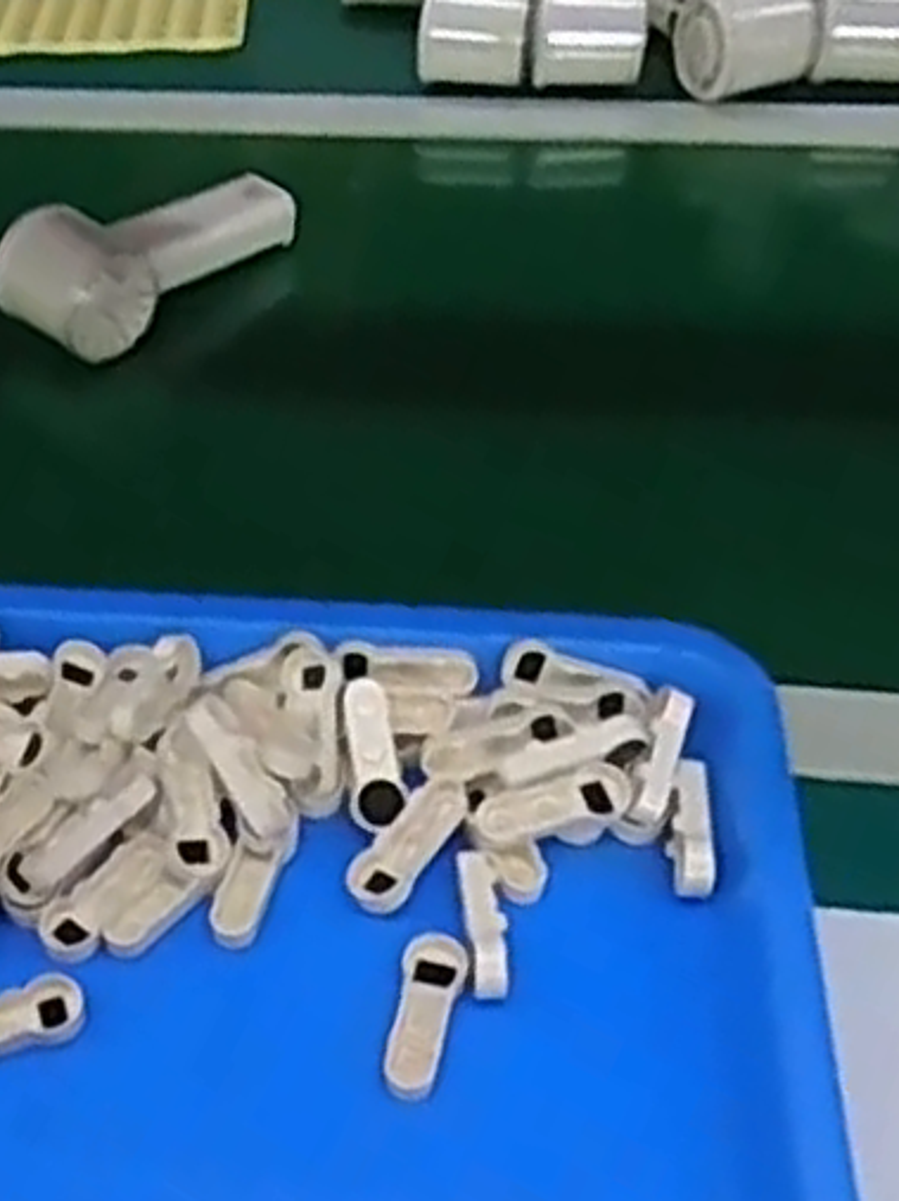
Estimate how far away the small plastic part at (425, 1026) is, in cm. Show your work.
Edge pixels: (441, 933), (409, 1099)
True size ≈ 4.9 cm
Size in the image = √((441 - 409)² + (1099 - 933)²) = 169 px
Focal length ≈ 1530 px
Distance = focal length × true size / size in the image = 1530 × 4.9 / 169 = 44.4 cm
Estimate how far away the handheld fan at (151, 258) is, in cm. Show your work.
Edge pixels: (0, 282), (295, 236)
True size ≈ 14.8 cm
Size in the image = √((295 - 0)² + (282 - 236)²) = 299 px
Distance = focal length × true size / size in the image = 1530 × 14.8 / 299 = 75.7 cm
